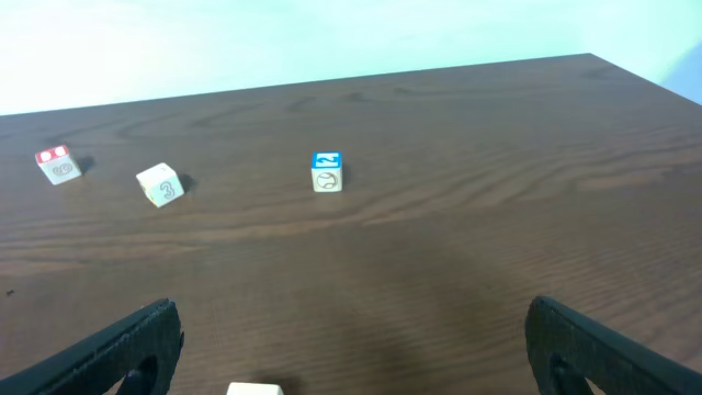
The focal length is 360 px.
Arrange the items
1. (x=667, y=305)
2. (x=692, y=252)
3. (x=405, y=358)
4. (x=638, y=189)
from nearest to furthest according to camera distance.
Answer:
1. (x=405, y=358)
2. (x=667, y=305)
3. (x=692, y=252)
4. (x=638, y=189)

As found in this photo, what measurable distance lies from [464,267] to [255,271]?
17.4 centimetres

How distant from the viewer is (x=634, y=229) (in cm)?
31.8

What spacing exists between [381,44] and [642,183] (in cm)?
40.5

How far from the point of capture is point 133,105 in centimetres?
54.2

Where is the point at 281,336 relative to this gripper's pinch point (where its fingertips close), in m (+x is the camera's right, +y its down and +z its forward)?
(-0.047, 0.065, 0.158)

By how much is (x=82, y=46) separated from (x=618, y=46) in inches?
35.08

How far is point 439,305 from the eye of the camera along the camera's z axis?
26.7 centimetres

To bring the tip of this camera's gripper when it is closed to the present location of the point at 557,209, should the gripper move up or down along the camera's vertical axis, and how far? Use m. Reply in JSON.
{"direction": "up", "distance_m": 0.022}

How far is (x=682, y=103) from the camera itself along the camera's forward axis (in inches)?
19.38

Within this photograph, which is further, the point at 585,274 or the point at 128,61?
the point at 128,61

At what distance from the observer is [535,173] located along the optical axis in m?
0.383

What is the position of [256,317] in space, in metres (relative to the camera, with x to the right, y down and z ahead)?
(-0.068, 0.091, 0.265)

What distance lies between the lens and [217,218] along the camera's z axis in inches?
13.58

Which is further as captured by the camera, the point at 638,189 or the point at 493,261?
the point at 638,189

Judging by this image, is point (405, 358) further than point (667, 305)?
No

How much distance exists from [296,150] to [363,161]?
84 mm

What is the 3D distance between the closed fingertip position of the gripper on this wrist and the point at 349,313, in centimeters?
17.8

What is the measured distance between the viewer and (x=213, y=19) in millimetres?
523

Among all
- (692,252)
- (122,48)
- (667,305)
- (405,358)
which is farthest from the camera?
(122,48)

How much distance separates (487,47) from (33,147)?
69.2 centimetres

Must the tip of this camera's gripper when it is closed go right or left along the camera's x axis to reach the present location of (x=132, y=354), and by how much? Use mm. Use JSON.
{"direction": "left", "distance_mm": 48}

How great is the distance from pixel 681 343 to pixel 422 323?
173mm

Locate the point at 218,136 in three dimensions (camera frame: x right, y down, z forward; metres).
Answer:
(-0.168, -0.077, 0.462)

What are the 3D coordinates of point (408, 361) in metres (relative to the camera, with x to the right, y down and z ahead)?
(0.041, 0.110, 0.237)

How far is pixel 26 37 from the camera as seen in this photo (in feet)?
1.666

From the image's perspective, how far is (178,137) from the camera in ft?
1.519
